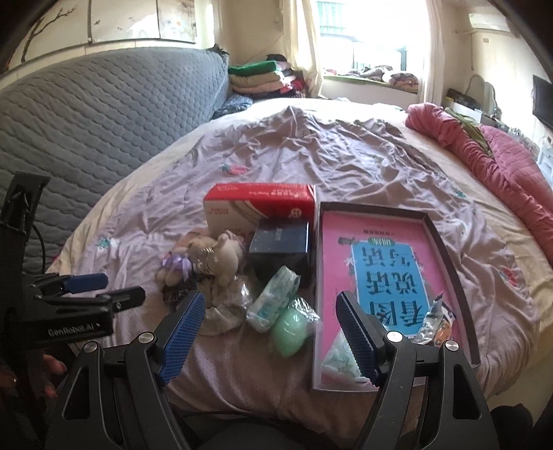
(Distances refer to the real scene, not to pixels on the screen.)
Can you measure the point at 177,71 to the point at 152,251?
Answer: 1114 millimetres.
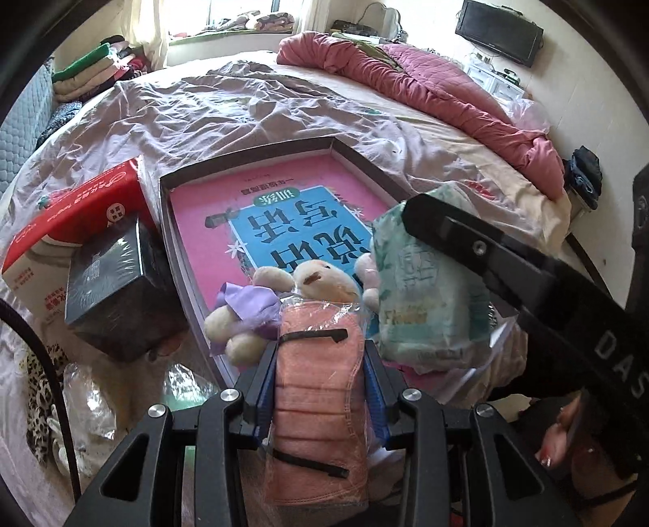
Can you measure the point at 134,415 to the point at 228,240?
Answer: 164 millimetres.
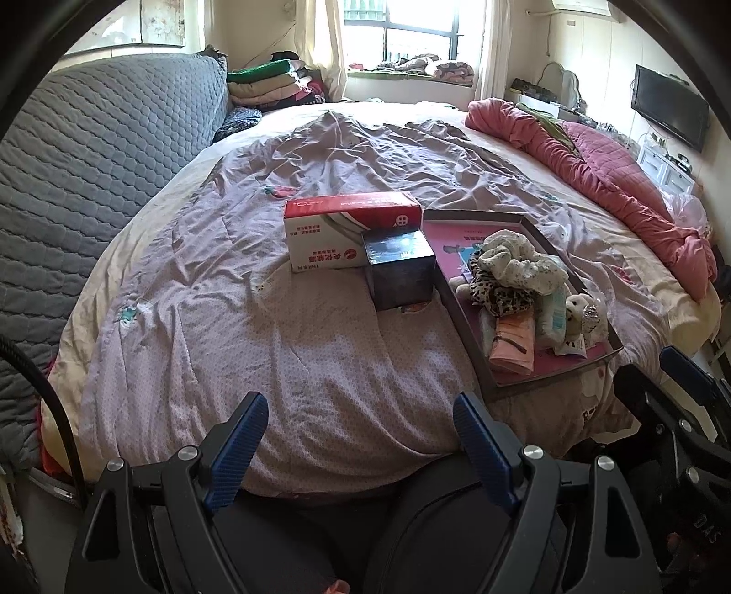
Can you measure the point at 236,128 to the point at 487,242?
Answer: 1365 millimetres.
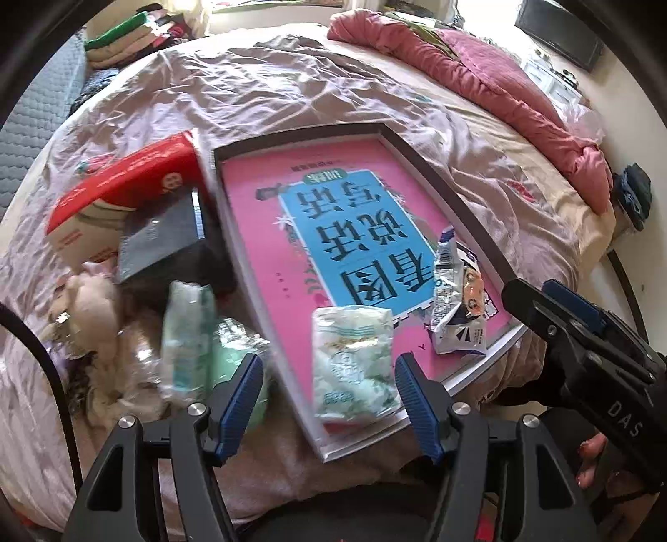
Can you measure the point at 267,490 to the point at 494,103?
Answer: 913 millimetres.
